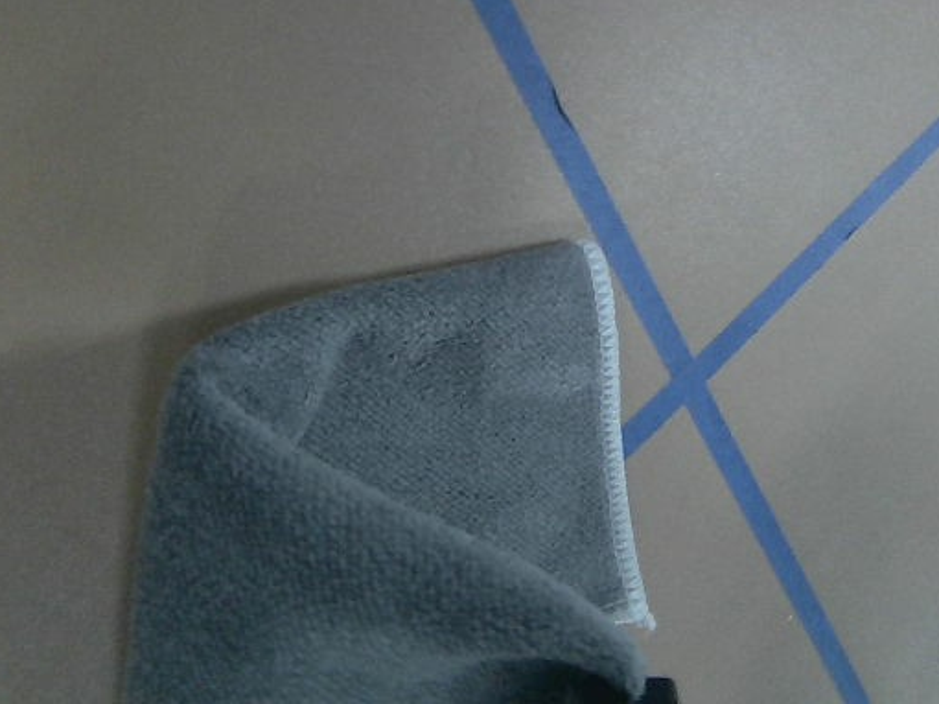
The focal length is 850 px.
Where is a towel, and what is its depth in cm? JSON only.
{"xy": [387, 520], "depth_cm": 18.5}
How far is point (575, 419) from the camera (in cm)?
24.2
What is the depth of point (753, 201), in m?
0.278
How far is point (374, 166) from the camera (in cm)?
21.2
